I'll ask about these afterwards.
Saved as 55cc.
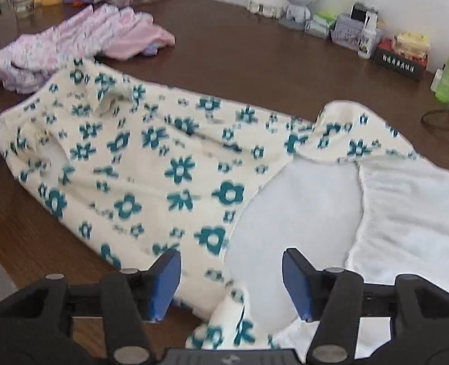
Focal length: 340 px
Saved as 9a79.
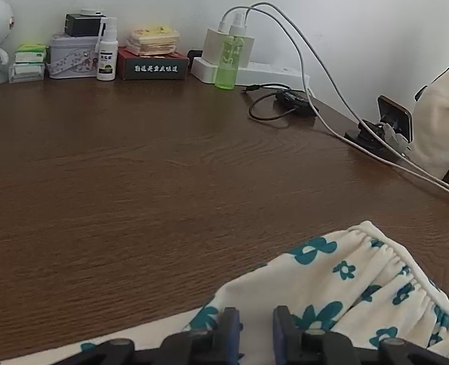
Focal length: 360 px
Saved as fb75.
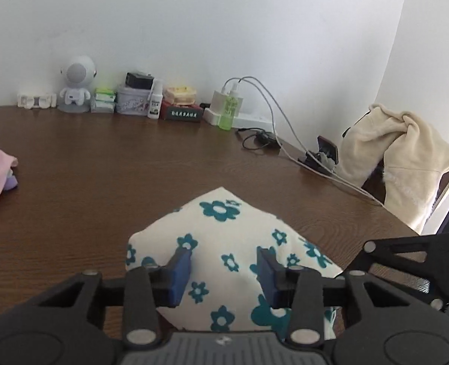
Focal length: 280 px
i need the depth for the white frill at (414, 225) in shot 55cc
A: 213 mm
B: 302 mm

B

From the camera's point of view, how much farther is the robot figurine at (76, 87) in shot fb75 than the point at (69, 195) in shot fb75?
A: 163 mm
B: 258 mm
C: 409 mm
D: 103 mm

B

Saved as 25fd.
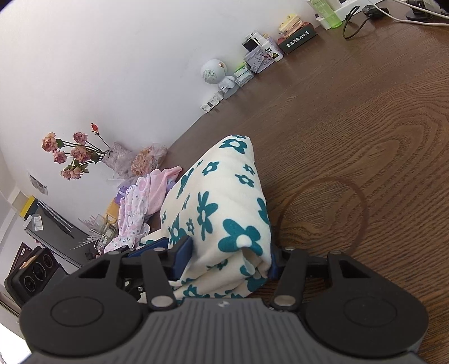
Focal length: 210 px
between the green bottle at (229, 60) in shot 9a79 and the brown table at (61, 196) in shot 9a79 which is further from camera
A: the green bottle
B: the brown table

A

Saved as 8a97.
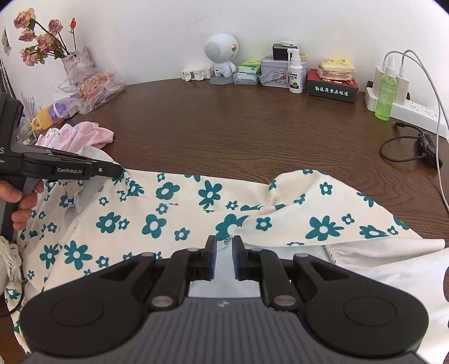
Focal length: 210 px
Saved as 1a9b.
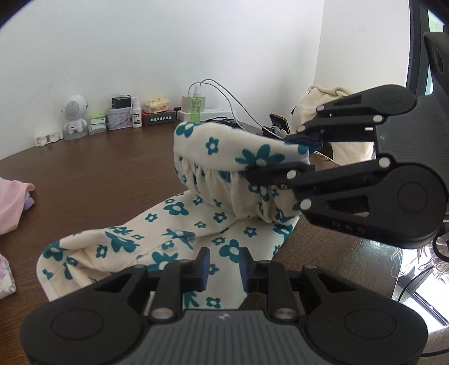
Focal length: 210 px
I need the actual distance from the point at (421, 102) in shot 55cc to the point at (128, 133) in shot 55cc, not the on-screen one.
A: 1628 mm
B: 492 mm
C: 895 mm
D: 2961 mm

B

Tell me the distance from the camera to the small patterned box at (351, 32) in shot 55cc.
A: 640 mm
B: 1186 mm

A

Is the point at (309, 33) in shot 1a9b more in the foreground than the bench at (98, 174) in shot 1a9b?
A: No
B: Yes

A

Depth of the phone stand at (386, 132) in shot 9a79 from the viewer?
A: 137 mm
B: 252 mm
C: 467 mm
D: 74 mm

C

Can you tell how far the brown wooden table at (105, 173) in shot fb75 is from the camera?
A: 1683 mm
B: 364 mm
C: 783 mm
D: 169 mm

B

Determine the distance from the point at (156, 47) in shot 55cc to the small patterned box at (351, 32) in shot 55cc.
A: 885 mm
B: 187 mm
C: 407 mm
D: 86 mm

C

